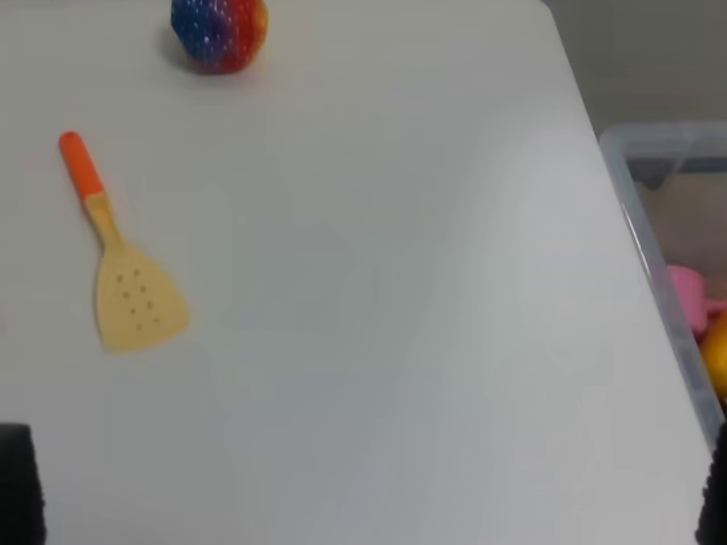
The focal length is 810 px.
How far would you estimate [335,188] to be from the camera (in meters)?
0.536

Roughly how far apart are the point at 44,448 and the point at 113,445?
3.4 cm

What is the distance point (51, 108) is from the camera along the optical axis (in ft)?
1.828

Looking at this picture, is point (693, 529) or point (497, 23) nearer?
point (693, 529)

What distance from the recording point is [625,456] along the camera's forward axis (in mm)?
437

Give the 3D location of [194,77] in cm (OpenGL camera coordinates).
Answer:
(-12.1, 14.0, -58.4)

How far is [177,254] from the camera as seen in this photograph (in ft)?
1.627

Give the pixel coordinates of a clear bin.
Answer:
[662, 239]

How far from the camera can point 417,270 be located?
0.502 m

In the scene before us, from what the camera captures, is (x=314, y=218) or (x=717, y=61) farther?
(x=717, y=61)

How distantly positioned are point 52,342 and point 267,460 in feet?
0.463

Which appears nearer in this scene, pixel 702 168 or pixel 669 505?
pixel 669 505

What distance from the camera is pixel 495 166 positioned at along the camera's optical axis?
1.832ft

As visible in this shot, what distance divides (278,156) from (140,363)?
0.175 metres

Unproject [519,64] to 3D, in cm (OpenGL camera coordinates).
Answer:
(11.8, 15.8, -62.1)

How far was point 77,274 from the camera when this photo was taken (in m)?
0.482

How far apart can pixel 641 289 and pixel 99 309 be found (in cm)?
32.7

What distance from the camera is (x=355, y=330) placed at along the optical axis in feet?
1.552
